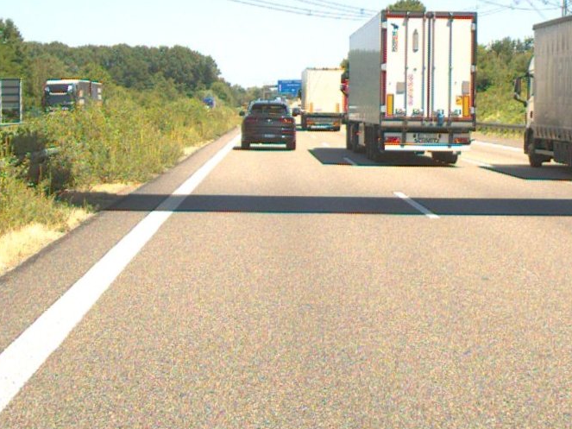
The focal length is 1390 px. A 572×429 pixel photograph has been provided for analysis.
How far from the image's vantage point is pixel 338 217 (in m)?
20.1

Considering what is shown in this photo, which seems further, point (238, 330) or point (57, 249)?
point (57, 249)

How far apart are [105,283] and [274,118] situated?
120 ft

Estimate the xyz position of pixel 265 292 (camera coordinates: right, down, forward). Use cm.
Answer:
(-18, 62, 1179)

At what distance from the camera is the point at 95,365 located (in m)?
8.46

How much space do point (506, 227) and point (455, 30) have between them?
18.4m

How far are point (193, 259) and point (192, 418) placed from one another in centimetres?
726

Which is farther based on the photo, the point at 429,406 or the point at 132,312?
the point at 132,312

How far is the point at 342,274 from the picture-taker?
13.1 metres

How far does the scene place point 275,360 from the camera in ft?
28.5

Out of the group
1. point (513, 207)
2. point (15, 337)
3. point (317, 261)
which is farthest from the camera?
point (513, 207)

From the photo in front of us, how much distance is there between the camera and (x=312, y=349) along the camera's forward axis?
895cm

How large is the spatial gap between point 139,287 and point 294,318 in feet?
7.01

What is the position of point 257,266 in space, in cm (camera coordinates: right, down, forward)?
(-28, 48, 1372)

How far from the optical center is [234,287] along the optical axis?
39.3 ft

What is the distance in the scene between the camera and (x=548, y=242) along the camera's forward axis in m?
16.3

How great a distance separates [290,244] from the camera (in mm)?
15870

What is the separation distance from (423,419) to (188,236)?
9.82 m

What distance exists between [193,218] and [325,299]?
8.41 metres

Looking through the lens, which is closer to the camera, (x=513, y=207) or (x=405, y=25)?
(x=513, y=207)

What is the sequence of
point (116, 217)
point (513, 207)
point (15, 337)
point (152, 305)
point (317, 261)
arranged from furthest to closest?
point (513, 207)
point (116, 217)
point (317, 261)
point (152, 305)
point (15, 337)

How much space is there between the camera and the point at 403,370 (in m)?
8.32

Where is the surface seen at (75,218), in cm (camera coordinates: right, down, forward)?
(-286, 5, 1904)
